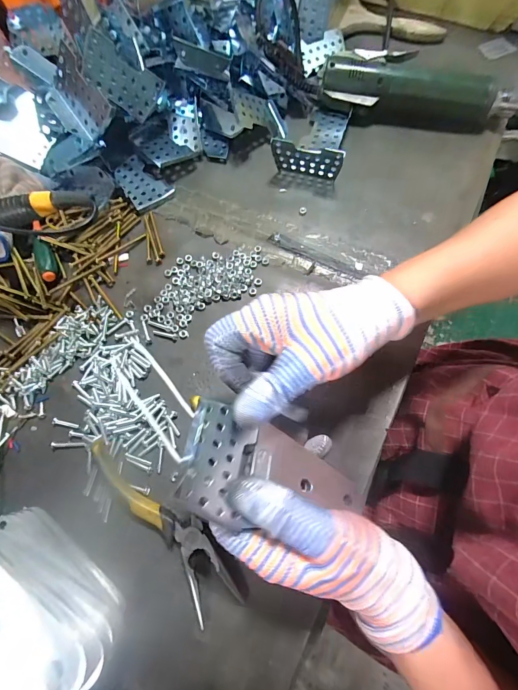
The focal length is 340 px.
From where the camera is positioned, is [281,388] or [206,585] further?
[206,585]

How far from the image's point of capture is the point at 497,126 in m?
0.39

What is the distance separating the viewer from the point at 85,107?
337 mm

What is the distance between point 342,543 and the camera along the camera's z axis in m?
0.17

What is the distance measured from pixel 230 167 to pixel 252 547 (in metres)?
0.37

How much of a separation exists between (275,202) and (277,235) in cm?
4.4

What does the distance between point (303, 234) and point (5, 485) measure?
13.57 inches

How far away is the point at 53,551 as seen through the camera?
0.703 ft

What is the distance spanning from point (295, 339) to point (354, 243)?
0.18 meters

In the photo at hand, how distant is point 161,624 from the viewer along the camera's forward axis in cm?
22.9

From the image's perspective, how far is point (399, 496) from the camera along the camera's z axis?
0.31 m

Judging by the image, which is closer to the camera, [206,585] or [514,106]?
[206,585]

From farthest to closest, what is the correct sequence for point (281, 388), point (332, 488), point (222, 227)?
point (222, 227)
point (332, 488)
point (281, 388)

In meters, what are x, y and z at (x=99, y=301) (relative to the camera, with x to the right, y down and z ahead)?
(-0.150, -0.040, 0.318)

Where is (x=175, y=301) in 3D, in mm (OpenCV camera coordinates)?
(-78, -39, 318)

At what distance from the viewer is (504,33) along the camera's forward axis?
0.45 meters

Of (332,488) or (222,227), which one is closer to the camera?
(332,488)

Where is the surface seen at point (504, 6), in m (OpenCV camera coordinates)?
(0.298, -0.409, 0.434)

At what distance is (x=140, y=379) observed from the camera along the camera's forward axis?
292mm

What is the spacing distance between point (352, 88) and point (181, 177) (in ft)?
0.69

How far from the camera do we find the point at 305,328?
0.20 m

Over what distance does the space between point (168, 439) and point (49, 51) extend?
0.46 meters

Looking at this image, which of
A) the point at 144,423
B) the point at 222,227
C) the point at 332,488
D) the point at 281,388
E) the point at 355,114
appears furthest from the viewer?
the point at 355,114
